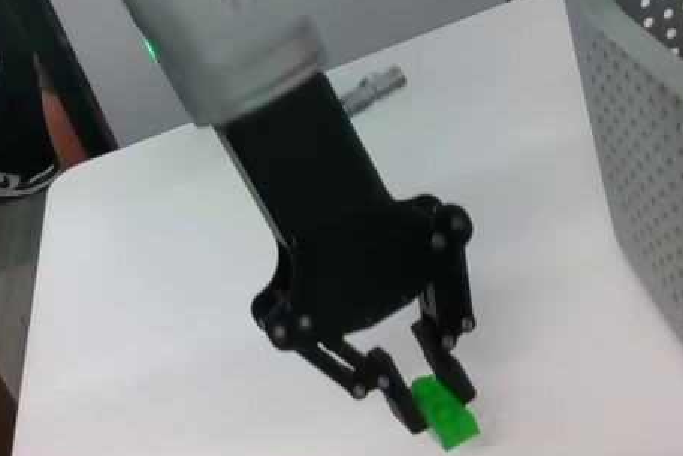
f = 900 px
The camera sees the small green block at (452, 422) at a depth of 34 centimeters.
